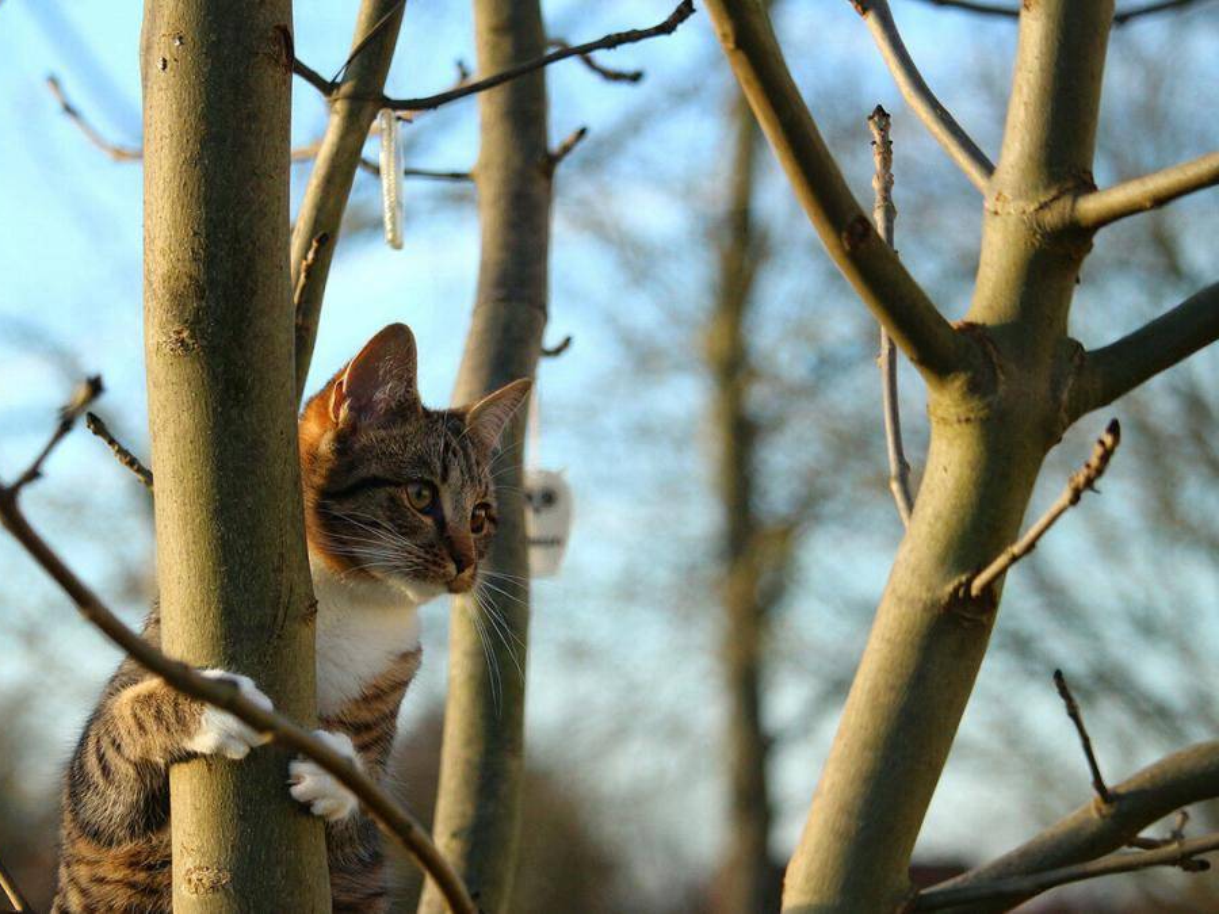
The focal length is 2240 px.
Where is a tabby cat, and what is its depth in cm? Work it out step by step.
Position in the image: (365, 631)
Endpoints: (111, 909), (515, 382)
Size in the image = √((515 − 111)² + (909 − 382)²) = 664 px
Real size ≈ 27.5 cm
Depth = focal length × real size ÷ size in the image = 2240 × 27.5 ÷ 664 = 92.8 cm
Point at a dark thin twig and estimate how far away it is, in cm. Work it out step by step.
Position in the image: (886, 340)
Endpoints: (879, 106), (905, 526)
Size in the image = √((905 − 879)² + (526 − 106)²) = 421 px
Real size ≈ 15.2 cm
Depth = focal length × real size ÷ size in the image = 2240 × 15.2 ÷ 421 = 80.9 cm
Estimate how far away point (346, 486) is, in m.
0.957
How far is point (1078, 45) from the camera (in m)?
0.740
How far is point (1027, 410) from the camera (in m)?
0.720
